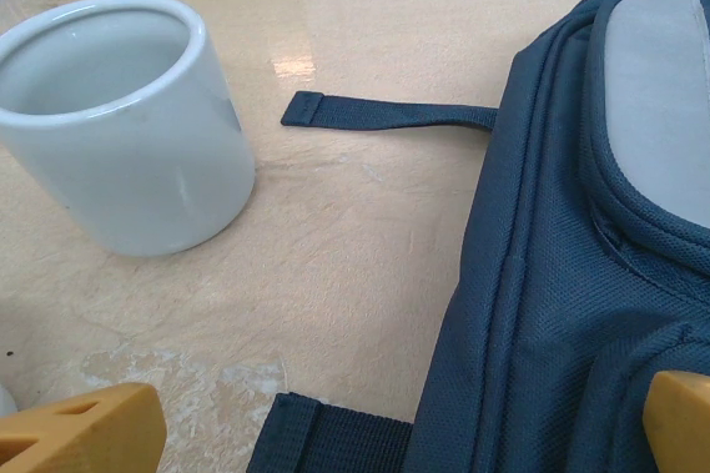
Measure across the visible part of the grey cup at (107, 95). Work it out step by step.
True size ≈ 9.8 cm
Edge pixels: (74, 2), (163, 254)
Size in the image = √((163 - 74)² + (254 - 2)²) = 267 px
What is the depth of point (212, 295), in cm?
18.7
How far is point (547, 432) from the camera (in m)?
0.098
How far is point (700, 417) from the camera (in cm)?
7.7
